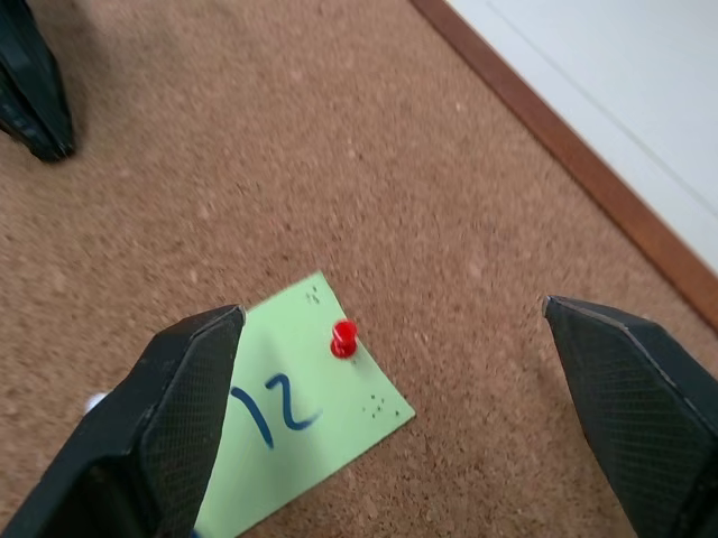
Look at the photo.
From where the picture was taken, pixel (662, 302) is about 151 mm away.
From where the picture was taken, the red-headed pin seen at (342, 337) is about 123 mm away.
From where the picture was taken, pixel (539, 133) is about 189 mm away.
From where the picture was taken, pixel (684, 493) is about 59 mm away.
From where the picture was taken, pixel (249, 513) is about 108 mm away.
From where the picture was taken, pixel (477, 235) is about 159 mm away.
